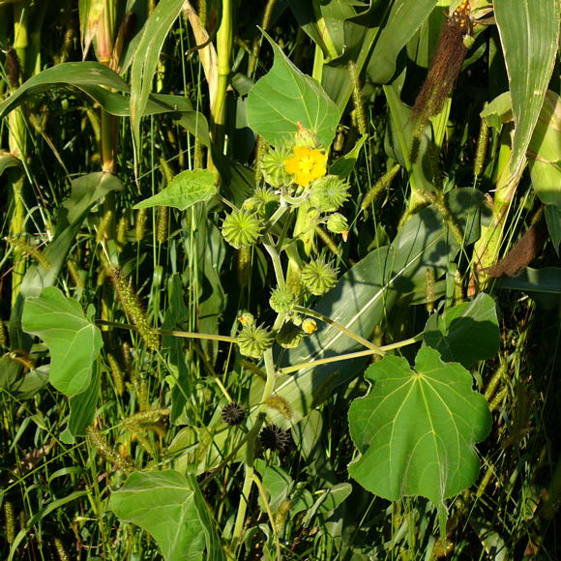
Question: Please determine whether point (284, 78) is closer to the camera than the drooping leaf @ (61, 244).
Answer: Yes

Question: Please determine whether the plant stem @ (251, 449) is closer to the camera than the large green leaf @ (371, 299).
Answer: Yes

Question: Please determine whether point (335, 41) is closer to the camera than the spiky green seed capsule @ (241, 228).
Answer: No

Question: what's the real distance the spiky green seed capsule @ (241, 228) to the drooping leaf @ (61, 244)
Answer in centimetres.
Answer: 25.3 centimetres

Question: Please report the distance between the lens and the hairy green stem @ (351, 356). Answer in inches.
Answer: 25.8 inches

